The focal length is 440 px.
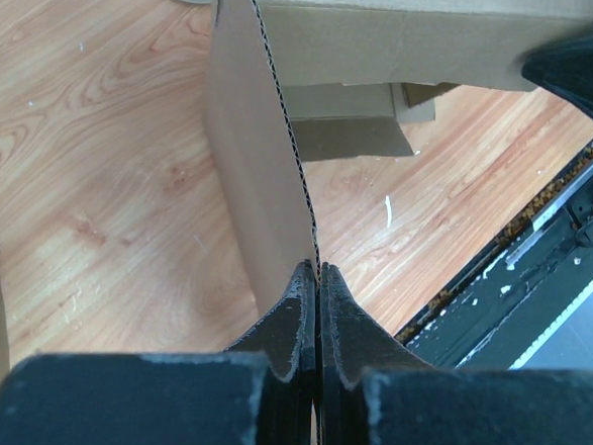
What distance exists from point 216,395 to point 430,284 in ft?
1.568

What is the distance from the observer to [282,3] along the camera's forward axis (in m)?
0.163

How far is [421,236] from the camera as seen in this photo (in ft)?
1.555

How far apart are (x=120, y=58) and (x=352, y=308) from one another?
0.376 metres

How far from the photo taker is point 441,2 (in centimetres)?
17.3

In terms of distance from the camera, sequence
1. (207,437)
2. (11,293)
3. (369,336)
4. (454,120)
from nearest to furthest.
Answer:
(207,437), (369,336), (11,293), (454,120)

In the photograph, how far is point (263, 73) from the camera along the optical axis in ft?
0.480

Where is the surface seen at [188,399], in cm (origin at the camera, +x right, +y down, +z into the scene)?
(-0.8, 1.3, 3.2)

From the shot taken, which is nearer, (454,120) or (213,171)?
(213,171)

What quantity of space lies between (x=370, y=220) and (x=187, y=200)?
0.186 metres

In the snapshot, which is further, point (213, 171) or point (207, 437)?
point (213, 171)

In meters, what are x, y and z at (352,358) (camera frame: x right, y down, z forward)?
(0.009, 0.023, 0.073)

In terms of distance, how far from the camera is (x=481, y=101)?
0.480 metres

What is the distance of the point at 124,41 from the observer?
0.394 m

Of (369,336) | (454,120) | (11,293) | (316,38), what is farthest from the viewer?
(454,120)

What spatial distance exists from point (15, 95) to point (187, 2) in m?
0.168

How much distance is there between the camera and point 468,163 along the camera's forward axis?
0.482 metres

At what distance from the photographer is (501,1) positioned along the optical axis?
0.178m

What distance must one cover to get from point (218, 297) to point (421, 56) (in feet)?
0.992

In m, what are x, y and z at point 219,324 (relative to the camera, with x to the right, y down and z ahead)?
(-0.074, 0.099, 0.430)

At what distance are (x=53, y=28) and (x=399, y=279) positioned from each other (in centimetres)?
40.3

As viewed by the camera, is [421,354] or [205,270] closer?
[205,270]

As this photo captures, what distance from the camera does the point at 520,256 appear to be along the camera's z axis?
50.7 centimetres
